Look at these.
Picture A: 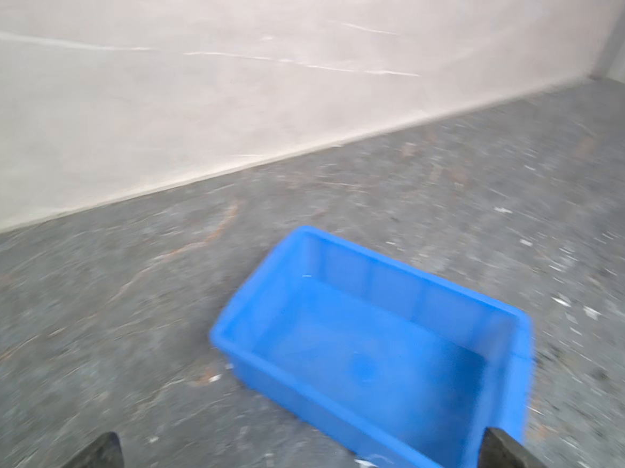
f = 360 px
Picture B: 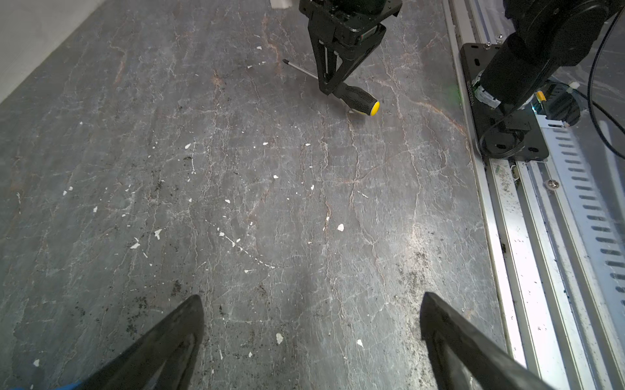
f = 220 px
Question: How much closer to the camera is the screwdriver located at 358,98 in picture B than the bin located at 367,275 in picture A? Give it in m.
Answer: 0.047 m

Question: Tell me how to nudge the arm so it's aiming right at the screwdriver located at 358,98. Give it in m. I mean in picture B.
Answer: 0.062 m to the right and 0.057 m up

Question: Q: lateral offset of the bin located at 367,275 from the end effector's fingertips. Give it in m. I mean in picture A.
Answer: 0.062 m to the right

